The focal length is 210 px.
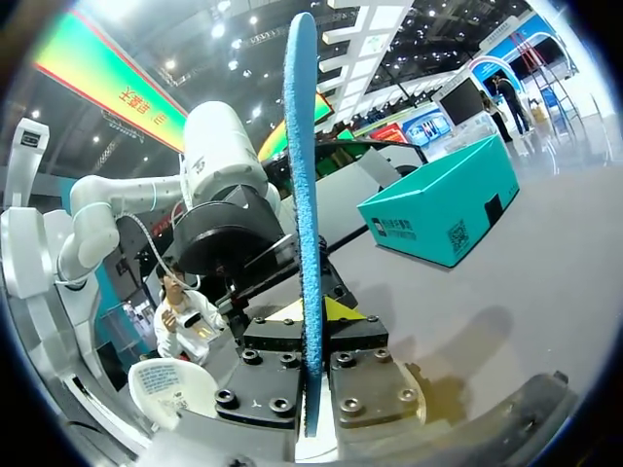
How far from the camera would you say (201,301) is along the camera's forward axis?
1.193 m

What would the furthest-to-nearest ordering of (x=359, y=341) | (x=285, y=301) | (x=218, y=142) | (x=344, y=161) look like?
(x=344, y=161)
(x=285, y=301)
(x=218, y=142)
(x=359, y=341)

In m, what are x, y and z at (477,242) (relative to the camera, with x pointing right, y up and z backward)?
(0.288, -0.034, -0.285)

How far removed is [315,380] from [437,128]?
26.098 ft

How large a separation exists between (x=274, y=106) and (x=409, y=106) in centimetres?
512.0

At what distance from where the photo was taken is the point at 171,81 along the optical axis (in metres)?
3.383

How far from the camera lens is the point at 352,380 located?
52 mm

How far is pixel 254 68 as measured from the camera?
4246 millimetres

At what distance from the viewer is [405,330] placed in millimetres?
228

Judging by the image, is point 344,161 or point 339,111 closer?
point 344,161

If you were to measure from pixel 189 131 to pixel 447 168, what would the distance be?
648mm

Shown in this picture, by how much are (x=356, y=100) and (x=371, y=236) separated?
7.527 m

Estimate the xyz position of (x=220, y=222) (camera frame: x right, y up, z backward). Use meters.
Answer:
(-0.065, 0.001, -0.130)

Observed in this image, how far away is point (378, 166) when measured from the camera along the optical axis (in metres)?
0.761

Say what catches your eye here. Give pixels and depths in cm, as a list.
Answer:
- insole [301,194]: 7.1 cm

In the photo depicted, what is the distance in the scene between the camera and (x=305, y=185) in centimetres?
7.1

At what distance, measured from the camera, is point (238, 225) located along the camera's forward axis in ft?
0.452
